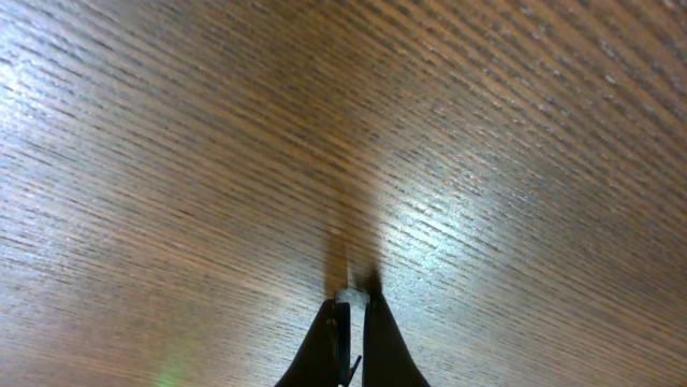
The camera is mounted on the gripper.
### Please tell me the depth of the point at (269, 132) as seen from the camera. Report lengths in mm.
66mm from the camera.

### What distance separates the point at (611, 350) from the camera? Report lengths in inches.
Its depth is about 4.4in.

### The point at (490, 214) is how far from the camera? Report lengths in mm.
78mm from the camera.

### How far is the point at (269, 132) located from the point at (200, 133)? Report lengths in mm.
The distance is about 14mm.

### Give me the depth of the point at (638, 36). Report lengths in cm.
Approximately 5.6cm.

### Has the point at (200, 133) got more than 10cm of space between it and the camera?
No.

